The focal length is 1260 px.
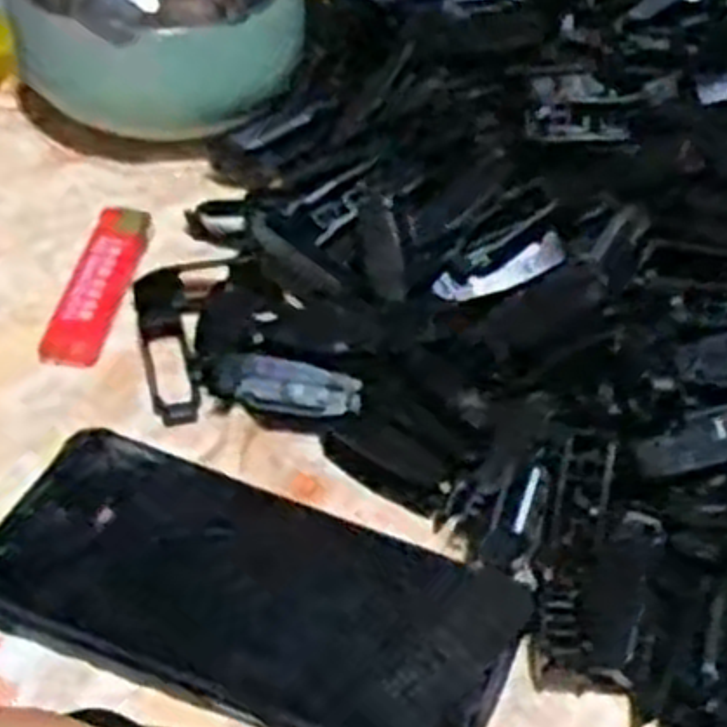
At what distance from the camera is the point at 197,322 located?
1.592ft

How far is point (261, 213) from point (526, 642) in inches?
8.11

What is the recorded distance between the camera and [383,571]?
40.9cm

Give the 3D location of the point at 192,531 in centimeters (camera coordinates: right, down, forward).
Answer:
(-5.5, 5.5, 41.7)

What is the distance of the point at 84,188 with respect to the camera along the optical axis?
550 mm

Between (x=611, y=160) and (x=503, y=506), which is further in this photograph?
(x=611, y=160)

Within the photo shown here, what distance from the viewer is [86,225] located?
0.530m

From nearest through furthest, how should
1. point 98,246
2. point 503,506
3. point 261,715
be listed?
point 261,715 → point 503,506 → point 98,246

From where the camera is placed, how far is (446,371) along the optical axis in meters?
0.438

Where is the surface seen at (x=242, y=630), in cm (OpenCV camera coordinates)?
(-3.7, 8.2, 39.1)

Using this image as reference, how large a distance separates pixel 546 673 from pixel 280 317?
0.168 m

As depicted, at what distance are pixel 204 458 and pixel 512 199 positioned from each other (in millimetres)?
146

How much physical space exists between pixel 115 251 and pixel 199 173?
6.9 centimetres

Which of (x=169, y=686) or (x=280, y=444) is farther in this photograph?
(x=280, y=444)

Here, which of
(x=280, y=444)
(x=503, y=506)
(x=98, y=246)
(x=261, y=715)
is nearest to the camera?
(x=261, y=715)

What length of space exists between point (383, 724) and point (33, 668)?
10.6 cm

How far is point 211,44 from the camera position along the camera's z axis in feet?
1.749

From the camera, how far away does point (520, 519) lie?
0.405m

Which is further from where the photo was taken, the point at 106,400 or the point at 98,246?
the point at 98,246

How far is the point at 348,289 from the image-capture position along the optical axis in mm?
470

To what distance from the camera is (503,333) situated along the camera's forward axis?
17.31 inches

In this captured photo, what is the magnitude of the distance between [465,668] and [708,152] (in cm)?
19.9

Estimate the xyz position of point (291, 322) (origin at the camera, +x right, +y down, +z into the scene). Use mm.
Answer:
(-26, -14, 466)
